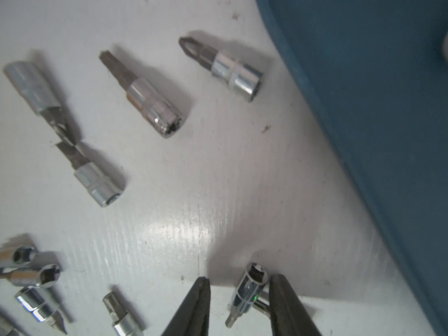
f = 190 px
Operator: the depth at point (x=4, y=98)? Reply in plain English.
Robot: Measured from the camera, point (x=4, y=98) is 8.7 cm away.
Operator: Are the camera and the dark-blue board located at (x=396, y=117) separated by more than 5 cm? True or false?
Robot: True
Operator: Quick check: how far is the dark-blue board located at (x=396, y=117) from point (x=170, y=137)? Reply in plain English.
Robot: The 3D distance between the dark-blue board located at (x=396, y=117) and point (x=170, y=137) comes to 9.1 cm.
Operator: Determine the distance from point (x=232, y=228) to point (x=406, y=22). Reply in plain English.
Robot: A string stretched from point (x=232, y=228) to point (x=406, y=22) would measure 9.8 cm.
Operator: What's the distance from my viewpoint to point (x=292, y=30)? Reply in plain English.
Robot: The depth of point (x=292, y=30) is 7.0 cm.
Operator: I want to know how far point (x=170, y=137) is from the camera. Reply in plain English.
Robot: The camera is separated from point (x=170, y=137) by 8.4 cm.
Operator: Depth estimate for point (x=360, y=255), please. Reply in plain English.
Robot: Point (x=360, y=255) is at a depth of 8.8 cm.
